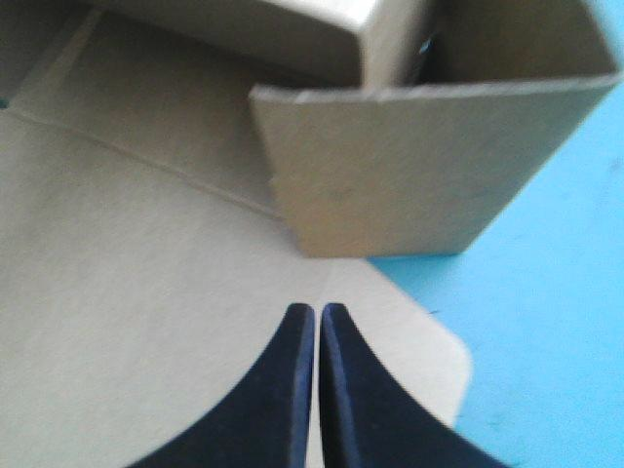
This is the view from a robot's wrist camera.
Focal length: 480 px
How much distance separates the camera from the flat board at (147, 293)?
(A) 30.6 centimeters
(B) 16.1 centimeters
A
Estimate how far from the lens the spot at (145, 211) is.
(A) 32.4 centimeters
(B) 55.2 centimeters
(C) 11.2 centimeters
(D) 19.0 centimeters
A
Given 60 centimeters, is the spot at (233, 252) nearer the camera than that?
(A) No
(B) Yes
B
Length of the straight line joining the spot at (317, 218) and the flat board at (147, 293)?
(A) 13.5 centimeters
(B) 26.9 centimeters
A
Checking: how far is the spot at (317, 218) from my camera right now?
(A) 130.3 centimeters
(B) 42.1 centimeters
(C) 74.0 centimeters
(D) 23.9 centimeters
D
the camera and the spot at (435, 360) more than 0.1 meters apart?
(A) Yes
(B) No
A
